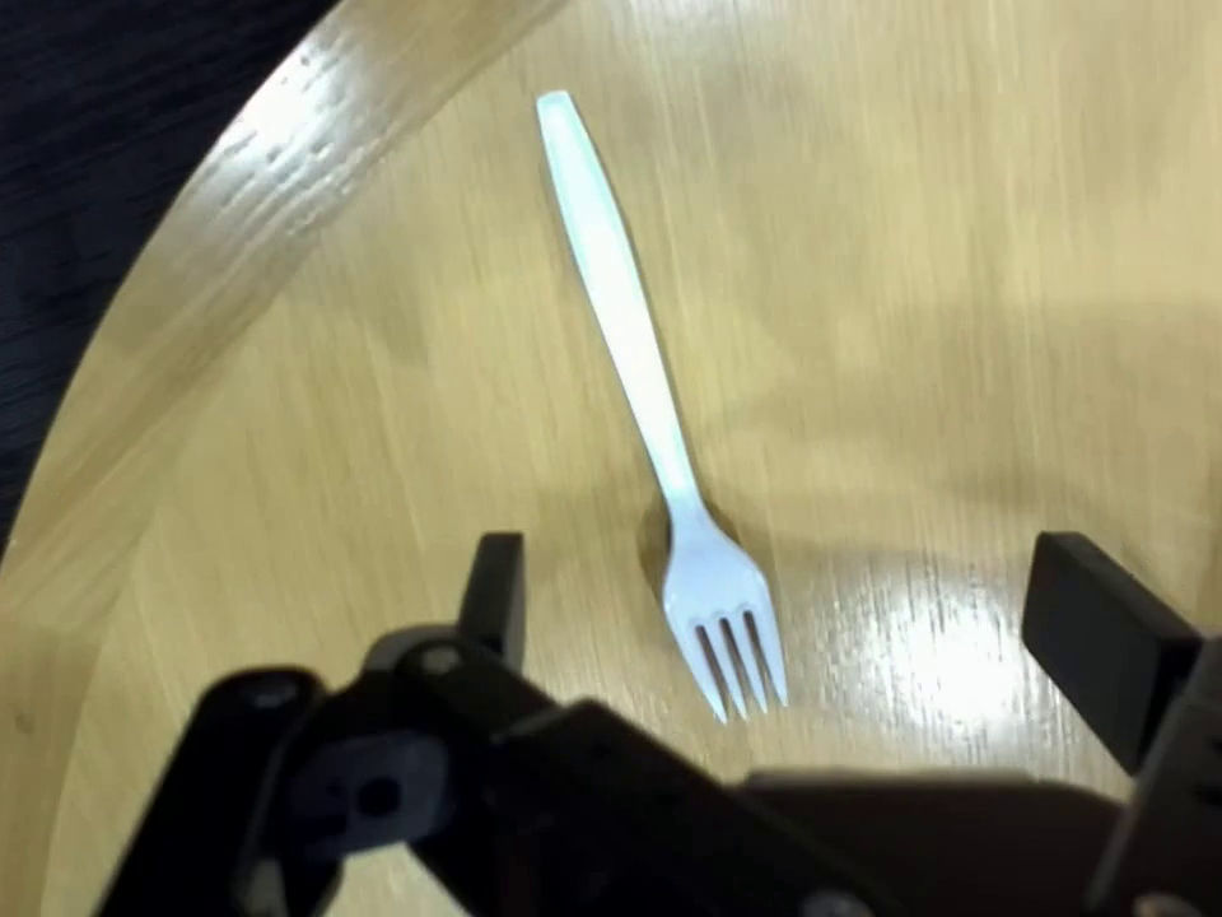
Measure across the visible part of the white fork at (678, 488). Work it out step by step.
Real size ≈ 15.6 cm
Edges: (547, 93), (750, 703)
Apparent size = √((750 - 547)² + (703 - 93)²) = 643 px
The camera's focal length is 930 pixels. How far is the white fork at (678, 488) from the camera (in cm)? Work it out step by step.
Distance from the camera = focal length · real size / apparent size = 930 · 15.6 / 643 = 22.6 cm
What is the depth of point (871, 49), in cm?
20.5
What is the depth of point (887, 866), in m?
0.084
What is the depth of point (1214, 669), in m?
0.112
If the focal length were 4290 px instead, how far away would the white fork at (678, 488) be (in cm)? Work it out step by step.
Distance from the camera = focal length · real size / apparent size = 4290 · 15.6 / 643 = 104.1 cm
